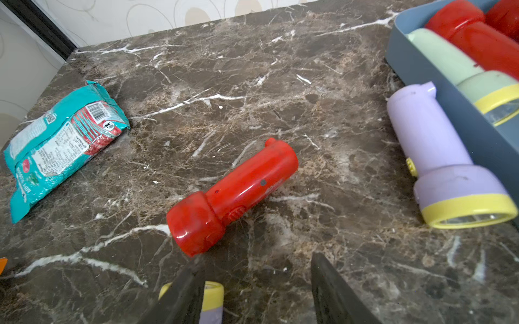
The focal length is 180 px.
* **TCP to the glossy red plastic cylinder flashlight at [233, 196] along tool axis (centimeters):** 6.1
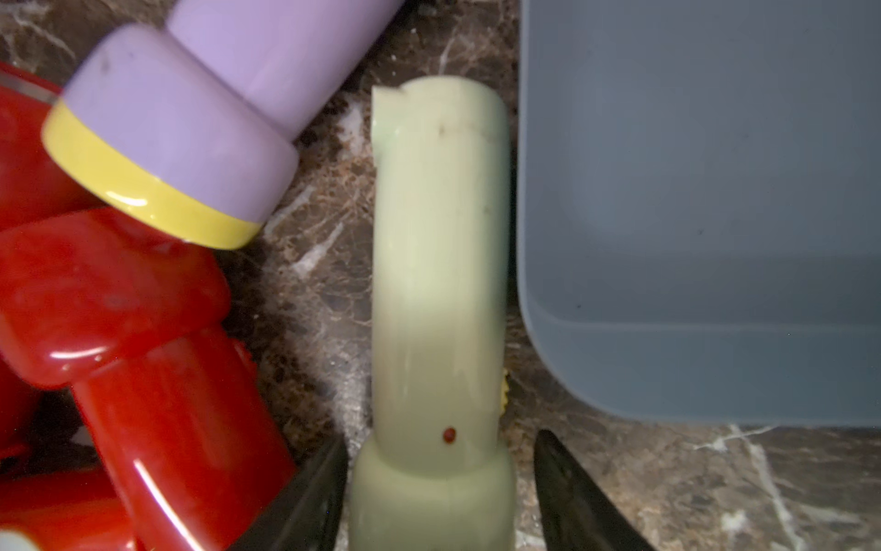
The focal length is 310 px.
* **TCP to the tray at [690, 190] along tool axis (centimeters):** 3.7
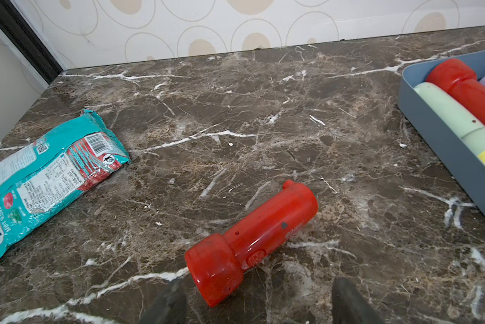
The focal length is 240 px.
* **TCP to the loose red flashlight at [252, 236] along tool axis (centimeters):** 8.3
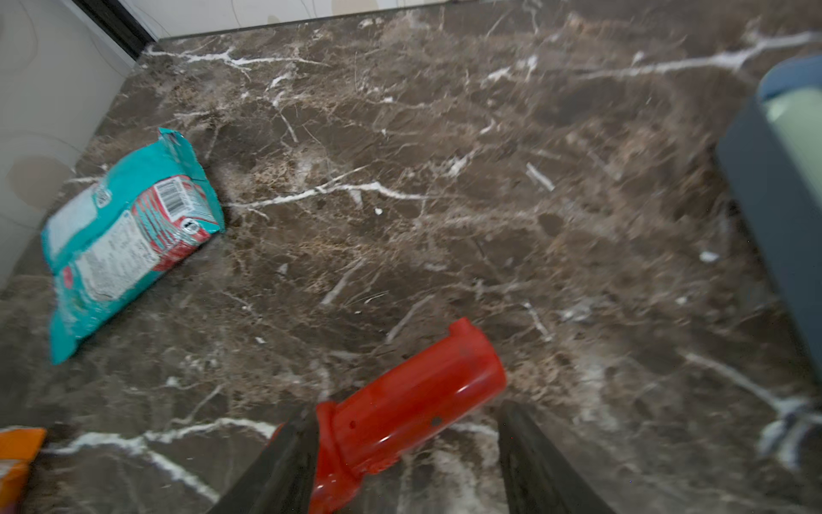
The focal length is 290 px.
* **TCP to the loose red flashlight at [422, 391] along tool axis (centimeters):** 3.5
